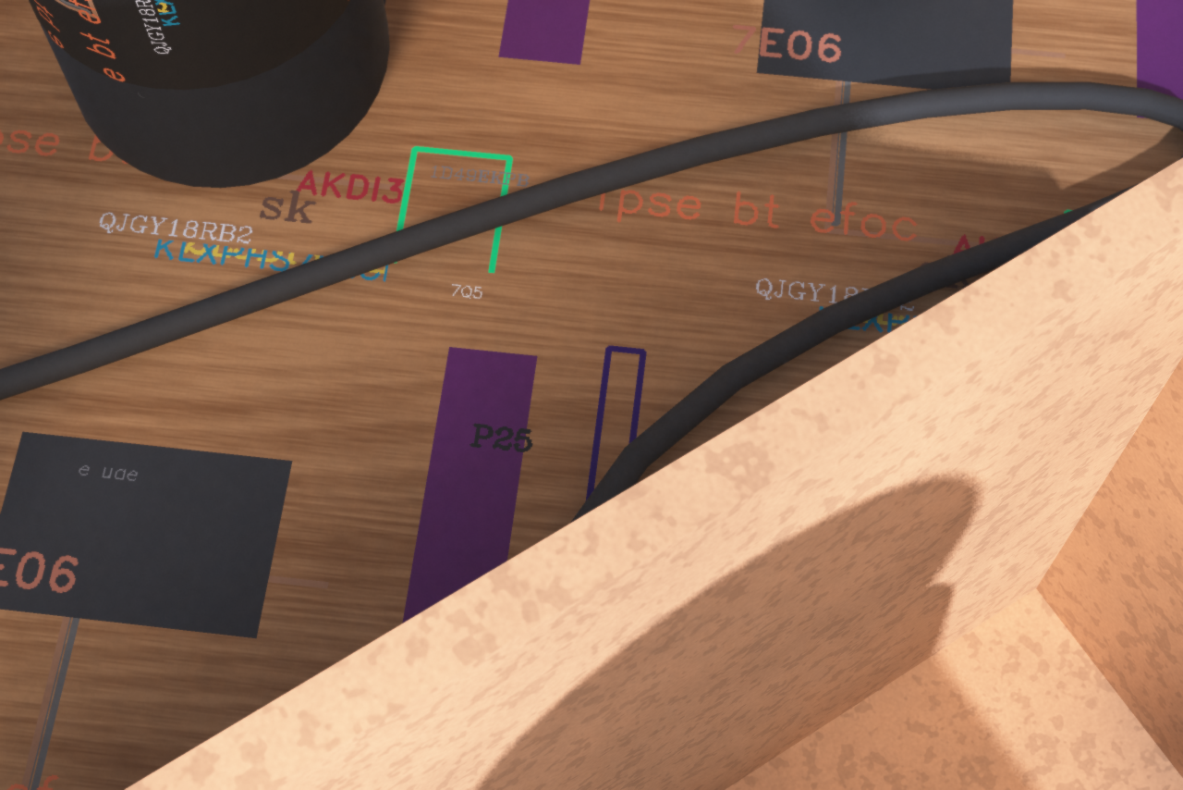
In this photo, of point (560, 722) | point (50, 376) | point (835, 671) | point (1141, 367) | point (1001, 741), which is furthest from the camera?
point (50, 376)

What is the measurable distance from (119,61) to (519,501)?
0.406 ft

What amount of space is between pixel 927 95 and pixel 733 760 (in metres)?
0.168

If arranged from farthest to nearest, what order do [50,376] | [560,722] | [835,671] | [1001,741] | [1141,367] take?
[50,376], [1001,741], [835,671], [1141,367], [560,722]

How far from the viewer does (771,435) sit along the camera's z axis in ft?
0.712

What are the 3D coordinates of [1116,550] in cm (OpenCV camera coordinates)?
(9.6, 2.8, 34.1)

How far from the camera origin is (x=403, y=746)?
0.217 metres

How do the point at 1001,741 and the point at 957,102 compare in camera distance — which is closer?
the point at 1001,741

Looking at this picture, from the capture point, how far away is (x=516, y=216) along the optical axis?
421 millimetres

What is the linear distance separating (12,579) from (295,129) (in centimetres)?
11.6

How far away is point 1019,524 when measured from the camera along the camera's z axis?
0.319 m

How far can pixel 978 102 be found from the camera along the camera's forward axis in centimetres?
43.0

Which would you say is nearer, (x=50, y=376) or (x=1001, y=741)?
(x=1001, y=741)

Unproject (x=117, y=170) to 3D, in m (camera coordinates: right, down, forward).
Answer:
(-0.110, -0.052, 0.432)

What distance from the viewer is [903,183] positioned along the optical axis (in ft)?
1.404

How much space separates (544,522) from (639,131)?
0.099 meters

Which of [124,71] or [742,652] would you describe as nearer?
[742,652]

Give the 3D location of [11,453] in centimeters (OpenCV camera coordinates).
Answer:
(-12.5, 1.3, 40.2)

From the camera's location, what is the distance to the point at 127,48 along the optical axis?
15.01 inches

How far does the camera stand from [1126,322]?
24.8 centimetres

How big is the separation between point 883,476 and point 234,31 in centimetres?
19.6

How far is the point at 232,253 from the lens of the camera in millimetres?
422
